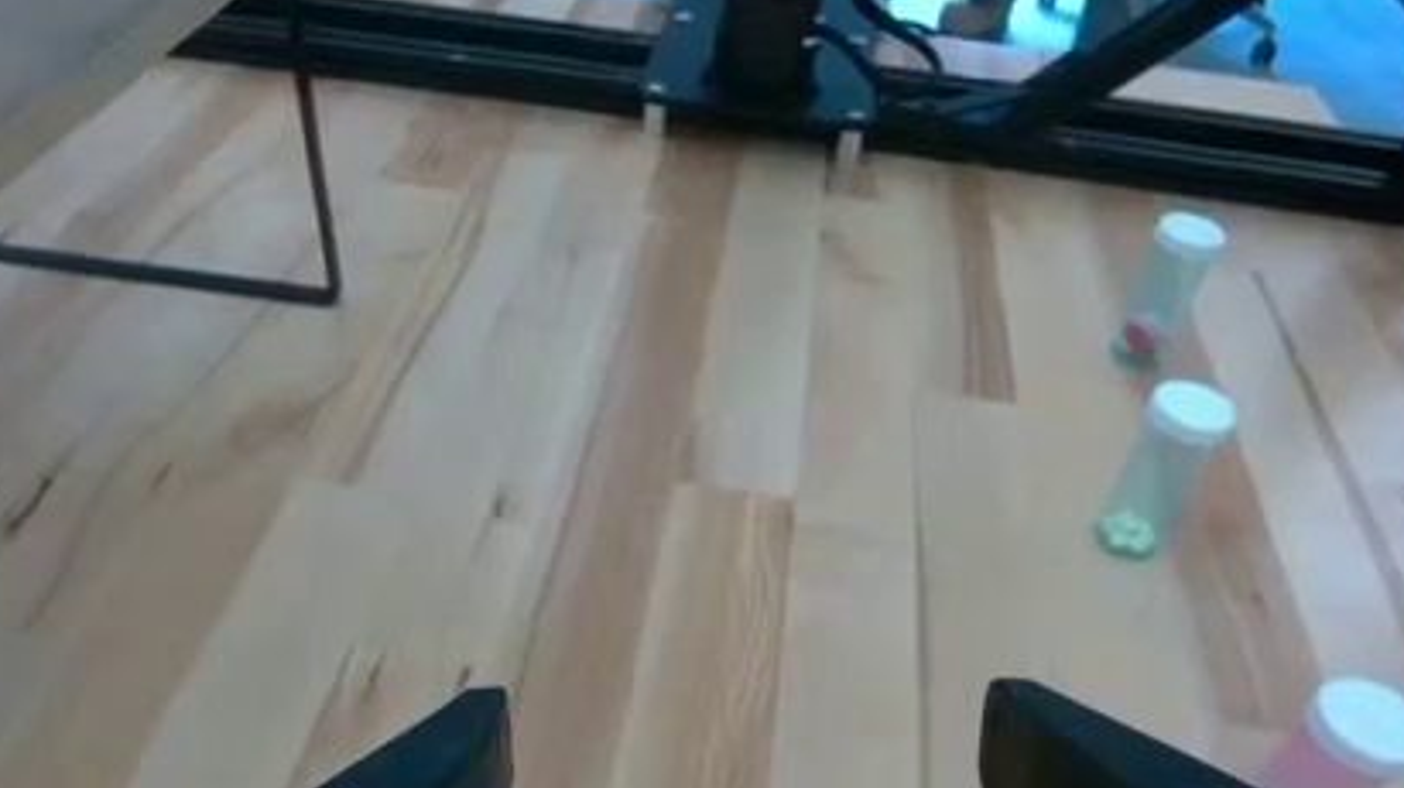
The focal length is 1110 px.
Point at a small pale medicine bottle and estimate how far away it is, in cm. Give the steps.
Location: (1186, 412)
Edges: (1121, 556), (1207, 385)
Span in pixels = sqrt((1207 - 1121)^2 + (556 - 385)^2) = 191 px
Actual span ≈ 6.6 cm
Distance from the camera = focal length * actual span / span in pixels = 1110 * 6.6 / 191 = 38.4 cm
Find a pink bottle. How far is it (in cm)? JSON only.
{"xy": [1361, 741], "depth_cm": 26.8}
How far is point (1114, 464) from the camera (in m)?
0.434
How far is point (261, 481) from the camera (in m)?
0.392
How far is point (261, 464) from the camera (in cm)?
39.8
